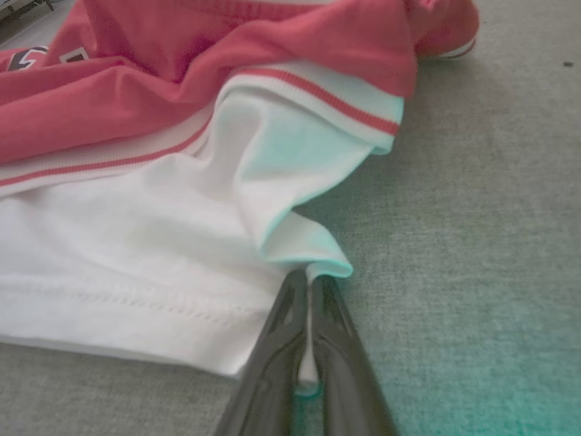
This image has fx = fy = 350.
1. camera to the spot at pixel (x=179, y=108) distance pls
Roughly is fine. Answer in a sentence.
The spot at pixel (x=179, y=108) is at a depth of 13 centimeters.
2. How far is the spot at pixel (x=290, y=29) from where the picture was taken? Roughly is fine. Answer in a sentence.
The spot at pixel (x=290, y=29) lies at roughly 10 centimeters from the camera.
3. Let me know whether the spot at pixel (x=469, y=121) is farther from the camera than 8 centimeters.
Yes
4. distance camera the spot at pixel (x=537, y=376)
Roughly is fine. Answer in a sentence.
The spot at pixel (x=537, y=376) has a depth from the camera of 7 centimeters.
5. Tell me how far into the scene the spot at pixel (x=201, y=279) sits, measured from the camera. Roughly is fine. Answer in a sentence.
From the lens, the spot at pixel (x=201, y=279) is about 10 centimeters away.
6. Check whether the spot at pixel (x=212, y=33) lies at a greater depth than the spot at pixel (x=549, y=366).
Yes
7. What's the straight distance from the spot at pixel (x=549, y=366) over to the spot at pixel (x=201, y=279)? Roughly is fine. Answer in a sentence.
The Euclidean distance from the spot at pixel (x=549, y=366) to the spot at pixel (x=201, y=279) measures 9 centimeters.
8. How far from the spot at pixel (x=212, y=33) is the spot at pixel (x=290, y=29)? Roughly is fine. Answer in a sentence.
Between the spot at pixel (x=290, y=29) and the spot at pixel (x=212, y=33), the distance is 3 centimeters.
